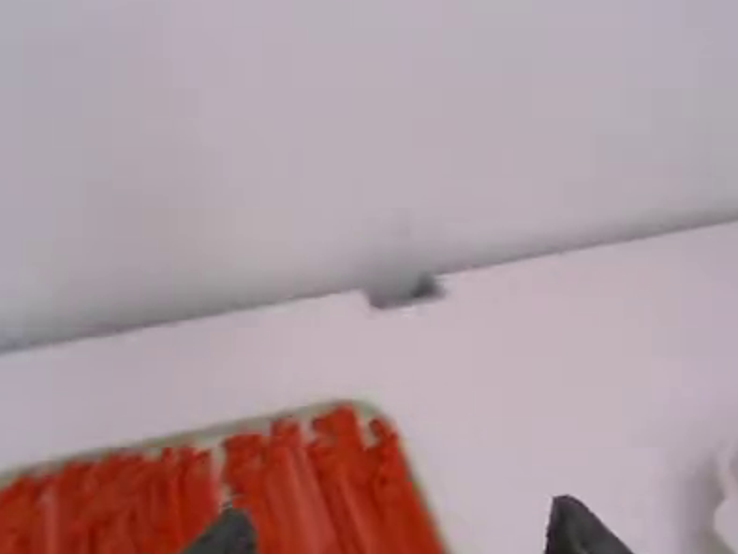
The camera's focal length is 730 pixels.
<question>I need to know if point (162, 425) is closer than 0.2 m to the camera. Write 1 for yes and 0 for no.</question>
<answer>0</answer>
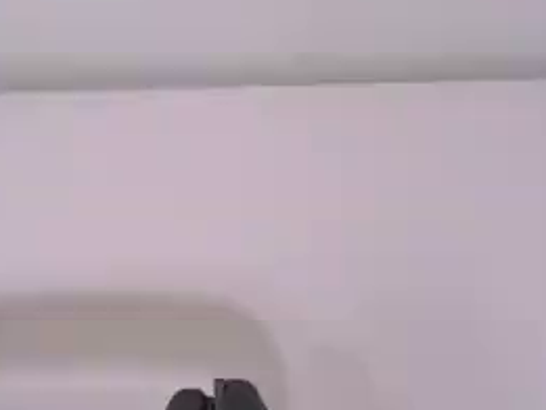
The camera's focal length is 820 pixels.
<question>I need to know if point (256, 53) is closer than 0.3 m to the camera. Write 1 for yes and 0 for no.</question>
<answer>0</answer>
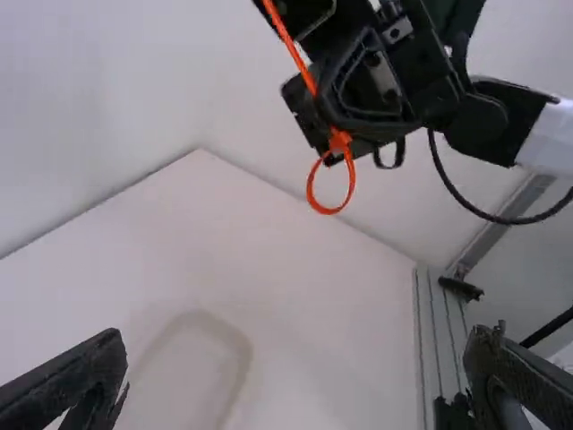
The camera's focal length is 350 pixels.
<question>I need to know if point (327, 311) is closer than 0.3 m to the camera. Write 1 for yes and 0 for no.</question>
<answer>0</answer>
